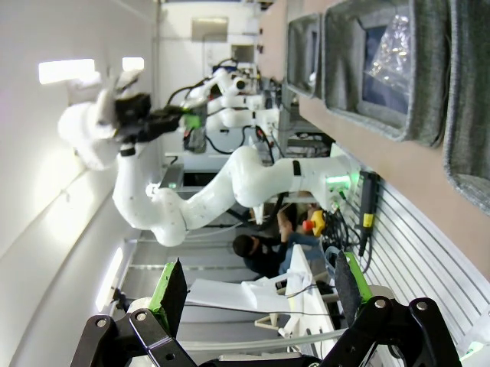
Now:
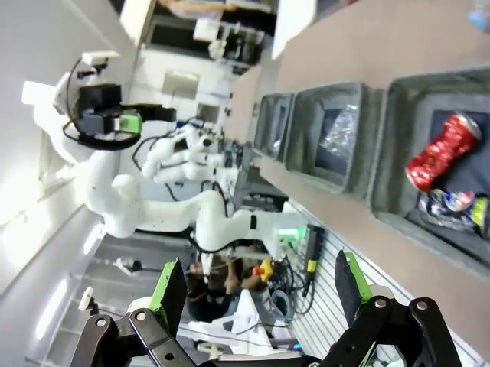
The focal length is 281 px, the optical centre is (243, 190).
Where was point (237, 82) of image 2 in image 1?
[264, 16]
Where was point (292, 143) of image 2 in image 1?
[329, 74]
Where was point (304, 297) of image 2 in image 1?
[360, 255]
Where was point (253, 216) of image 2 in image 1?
[295, 162]
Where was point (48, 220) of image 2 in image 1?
[91, 193]
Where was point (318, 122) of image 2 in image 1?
[358, 45]
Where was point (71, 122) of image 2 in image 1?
moved
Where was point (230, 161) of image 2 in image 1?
[270, 101]
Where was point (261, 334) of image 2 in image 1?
[315, 297]
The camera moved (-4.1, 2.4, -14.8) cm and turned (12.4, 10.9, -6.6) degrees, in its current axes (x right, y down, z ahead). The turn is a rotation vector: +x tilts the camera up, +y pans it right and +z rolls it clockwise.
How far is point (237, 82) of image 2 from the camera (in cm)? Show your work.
In image 1: (264, 16)
Lens distortion: too large to triangulate
Estimated depth ≈ 248.1 cm
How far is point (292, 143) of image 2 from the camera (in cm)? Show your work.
In image 1: (329, 74)
Lens distortion: too large to triangulate
Estimated depth ≈ 73.3 cm
